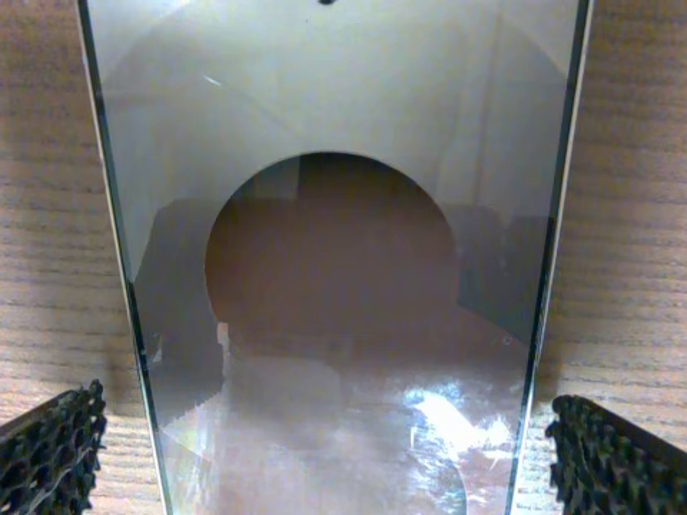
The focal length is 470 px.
nearer the camera, pixel (99, 494) or pixel (334, 63) = Pixel (334, 63)
camera-to-glossy phone at (334, 215) distance = 9 centimetres
lens-to-pixel (82, 341) distance = 10 centimetres
lens-to-pixel (304, 355) distance = 10 centimetres
pixel (52, 376) distance to camera = 10 centimetres
depth to pixel (181, 198) = 9 centimetres
pixel (540, 278)–the glossy phone at (334, 215) distance = 4 centimetres
